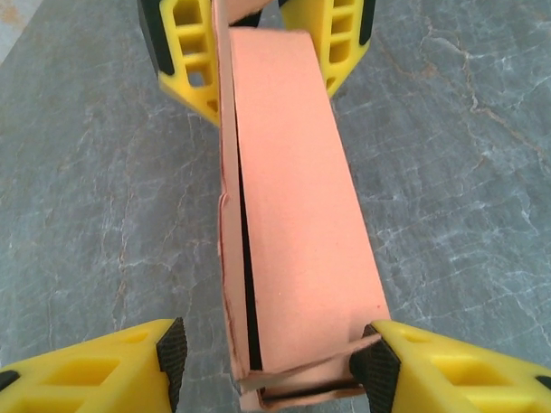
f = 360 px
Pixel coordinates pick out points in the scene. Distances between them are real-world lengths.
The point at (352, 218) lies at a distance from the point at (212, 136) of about 20.4 centimetres.
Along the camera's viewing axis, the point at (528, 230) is 18.9 centimetres out.
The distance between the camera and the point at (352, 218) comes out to 11.3 centimetres.
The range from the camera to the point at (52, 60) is 43.9 centimetres.
